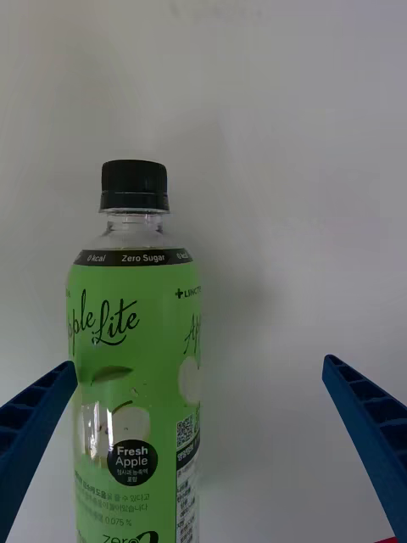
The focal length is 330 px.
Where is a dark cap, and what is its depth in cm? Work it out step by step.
Pixel: (119, 183)
Edges: (102, 184), (166, 185)
Span in pixels = √((166 − 102)² + (185 − 184)²) = 64 px
Actual span ≈ 2.9 cm
Depth = focal length × actual span / span in pixels = 330 × 2.9 / 64 = 15.0 cm
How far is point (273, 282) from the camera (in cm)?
19.5
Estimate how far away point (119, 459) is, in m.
0.140
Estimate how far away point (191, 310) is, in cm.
14.7
